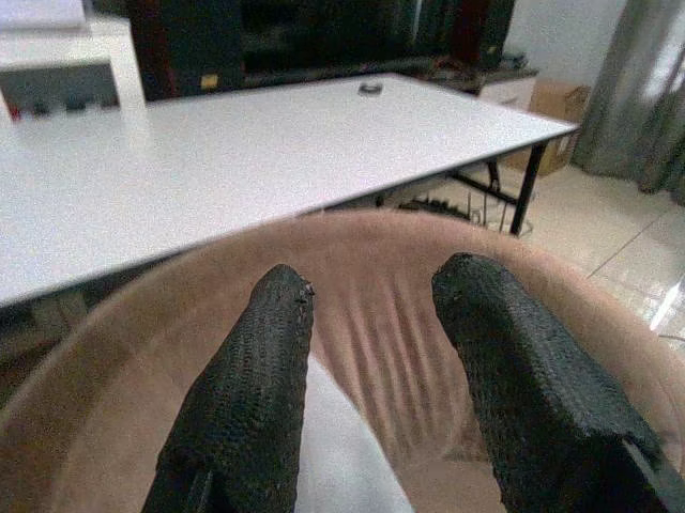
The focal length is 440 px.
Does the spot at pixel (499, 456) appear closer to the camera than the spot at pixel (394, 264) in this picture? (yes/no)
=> Yes
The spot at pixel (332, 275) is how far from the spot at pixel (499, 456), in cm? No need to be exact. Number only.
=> 53
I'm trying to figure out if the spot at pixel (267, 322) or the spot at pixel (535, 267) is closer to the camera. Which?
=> spot at pixel (267, 322)
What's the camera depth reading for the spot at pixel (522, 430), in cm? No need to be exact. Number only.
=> 6
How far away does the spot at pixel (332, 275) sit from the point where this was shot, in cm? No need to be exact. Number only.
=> 59
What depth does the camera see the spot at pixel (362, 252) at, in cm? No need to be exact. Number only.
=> 62
